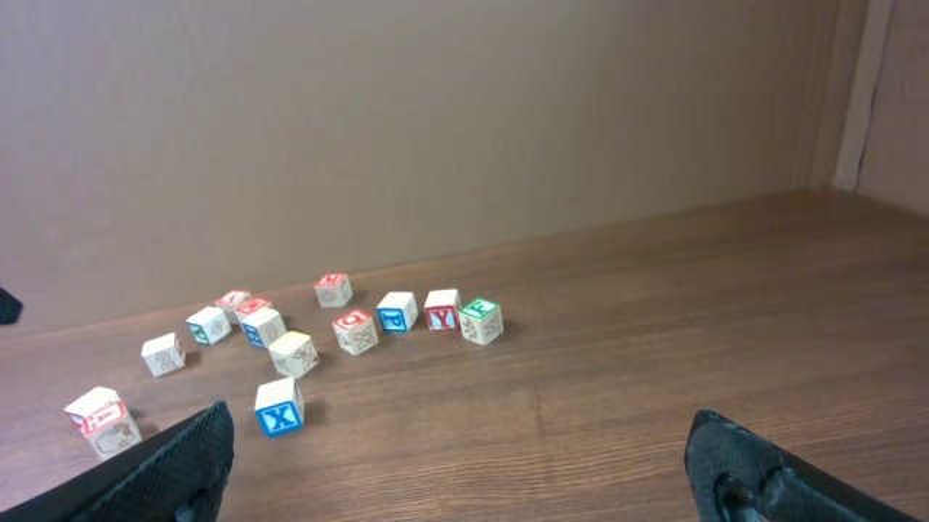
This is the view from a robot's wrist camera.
In a mirror-image copy of this photo, is the blue-print cube at (279, 400) to the right or left of the red-faced cube at (443, 302)?
right
Reading the objects left to right like words in a sentence, does the blue-print cube at (279, 400) come after or before the red-faced cube at (443, 302)?
before
